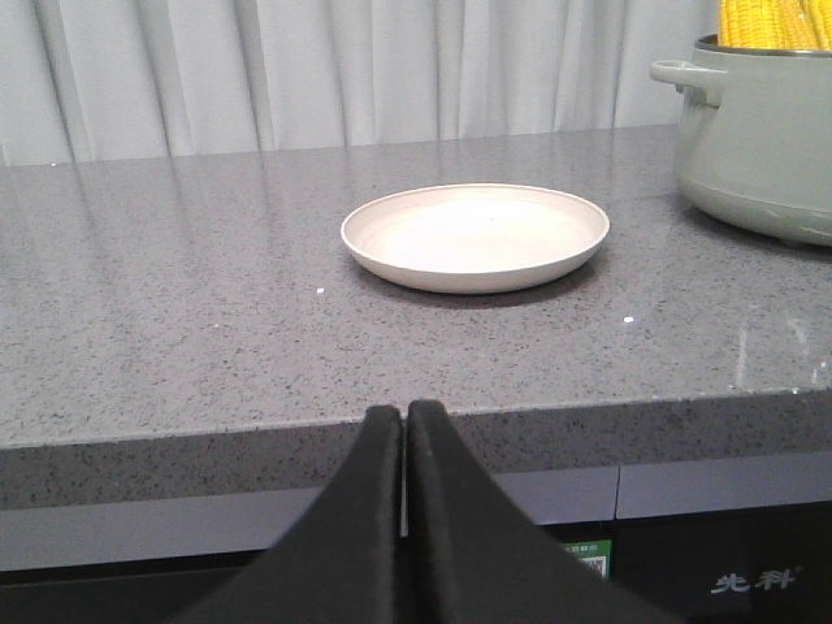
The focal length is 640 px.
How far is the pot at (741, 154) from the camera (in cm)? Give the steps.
Real size: about 12.3 cm
Edge pixels: (741, 48), (741, 226)
Size in the image = 226 - 48 = 178 px
Depth = focal length * real size / size in the image = 640 * 12.3 / 178 = 44.2 cm
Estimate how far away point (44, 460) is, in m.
0.313
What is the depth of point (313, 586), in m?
0.064
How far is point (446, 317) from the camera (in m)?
0.401
